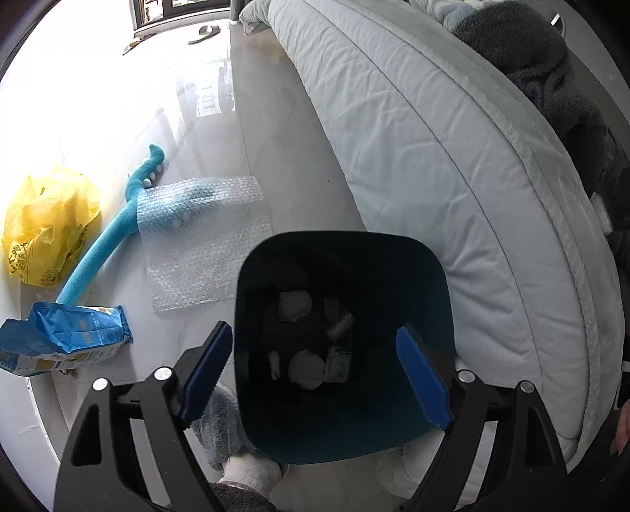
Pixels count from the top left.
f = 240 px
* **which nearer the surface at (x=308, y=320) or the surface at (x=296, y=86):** the surface at (x=308, y=320)
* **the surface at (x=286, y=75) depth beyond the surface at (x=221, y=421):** 367 mm
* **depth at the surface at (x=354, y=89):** 277 mm
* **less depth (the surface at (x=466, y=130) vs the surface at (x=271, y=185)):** the surface at (x=466, y=130)
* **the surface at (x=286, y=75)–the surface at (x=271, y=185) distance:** 561 mm
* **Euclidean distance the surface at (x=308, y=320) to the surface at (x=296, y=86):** 795 mm
